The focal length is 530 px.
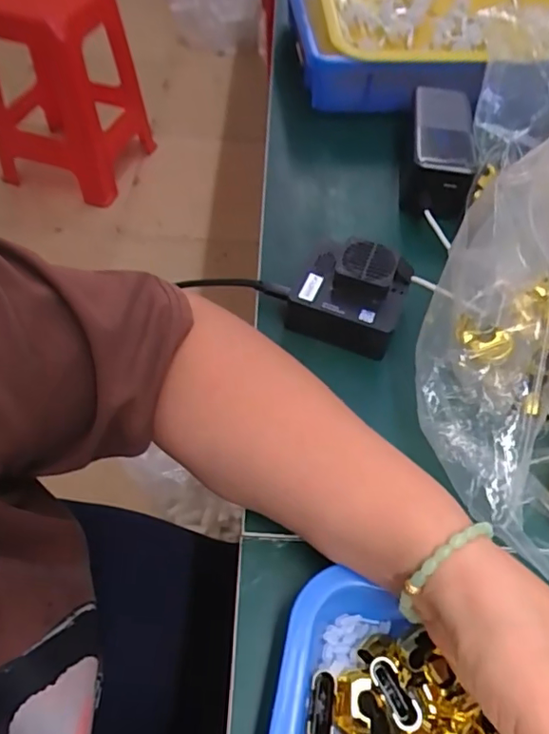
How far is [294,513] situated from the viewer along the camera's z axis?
0.27 m

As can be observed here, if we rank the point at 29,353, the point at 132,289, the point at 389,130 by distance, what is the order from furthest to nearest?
1. the point at 389,130
2. the point at 132,289
3. the point at 29,353

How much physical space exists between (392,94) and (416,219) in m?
0.16

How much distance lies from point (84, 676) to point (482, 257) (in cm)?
35.3

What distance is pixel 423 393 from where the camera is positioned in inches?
12.89

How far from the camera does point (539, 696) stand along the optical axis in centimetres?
18.6

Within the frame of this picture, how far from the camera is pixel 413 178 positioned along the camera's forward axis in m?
0.46

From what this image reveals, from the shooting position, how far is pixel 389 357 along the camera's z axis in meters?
0.38

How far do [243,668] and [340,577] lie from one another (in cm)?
7.1

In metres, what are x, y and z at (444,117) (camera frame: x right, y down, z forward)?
(0.154, -0.227, 0.490)

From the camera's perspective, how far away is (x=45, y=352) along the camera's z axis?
0.23 metres

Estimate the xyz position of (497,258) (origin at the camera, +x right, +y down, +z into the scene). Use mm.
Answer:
(147, -71, 353)

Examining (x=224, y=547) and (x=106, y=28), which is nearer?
(x=224, y=547)

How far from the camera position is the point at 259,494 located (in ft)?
0.91

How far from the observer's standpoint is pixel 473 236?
0.35 metres

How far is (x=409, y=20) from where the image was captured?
0.57 m

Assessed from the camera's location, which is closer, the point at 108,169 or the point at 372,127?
the point at 372,127

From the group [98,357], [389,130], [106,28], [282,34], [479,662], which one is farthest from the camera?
[106,28]

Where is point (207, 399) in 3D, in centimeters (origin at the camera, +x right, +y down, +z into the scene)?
(-3.5, 1.7, 27.4)

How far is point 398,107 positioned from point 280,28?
27.6 cm

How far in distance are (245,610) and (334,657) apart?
5.3 centimetres

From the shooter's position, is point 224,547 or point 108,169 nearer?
point 224,547

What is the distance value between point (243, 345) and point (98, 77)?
1.64 metres
